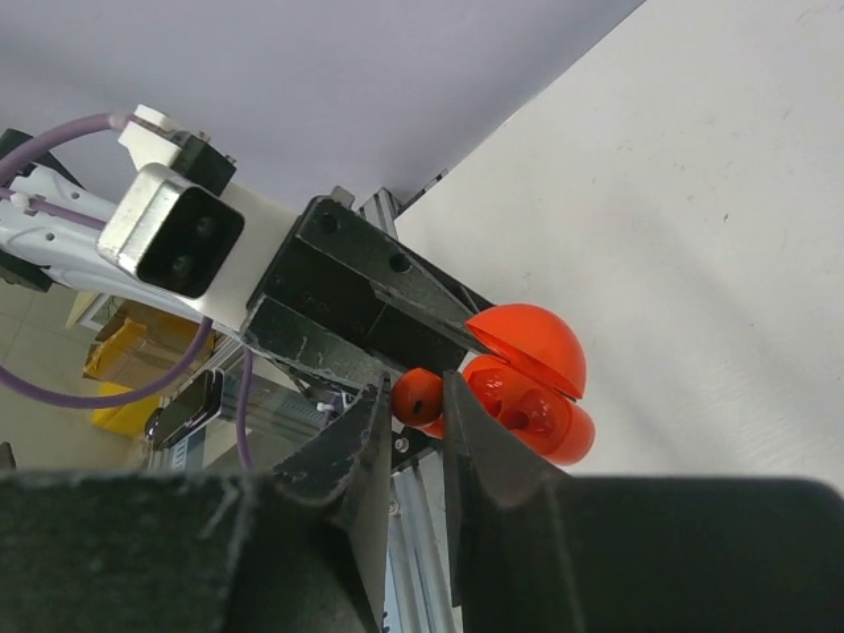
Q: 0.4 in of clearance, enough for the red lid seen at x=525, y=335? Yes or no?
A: no
